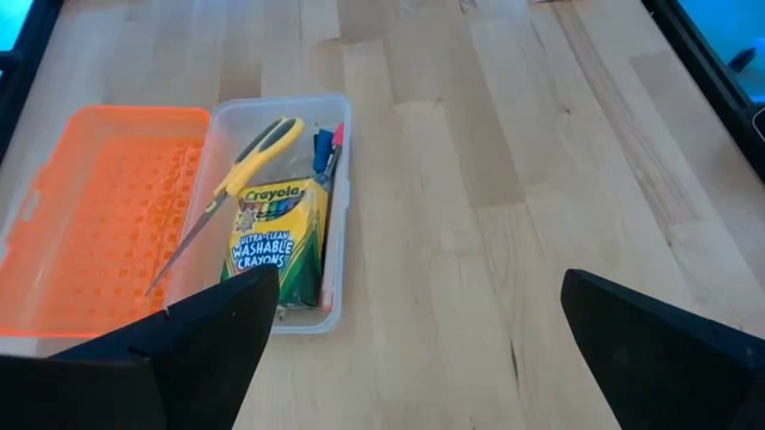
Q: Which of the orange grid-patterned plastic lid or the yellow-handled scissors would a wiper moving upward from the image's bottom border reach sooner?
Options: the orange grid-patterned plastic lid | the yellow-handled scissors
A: the orange grid-patterned plastic lid
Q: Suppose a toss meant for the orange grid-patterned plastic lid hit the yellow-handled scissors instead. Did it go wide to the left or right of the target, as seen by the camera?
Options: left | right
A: right
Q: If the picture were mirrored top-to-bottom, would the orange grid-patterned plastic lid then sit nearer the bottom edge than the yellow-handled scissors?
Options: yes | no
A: no
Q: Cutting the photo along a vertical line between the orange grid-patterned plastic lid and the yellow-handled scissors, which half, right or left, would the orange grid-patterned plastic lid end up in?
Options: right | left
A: left
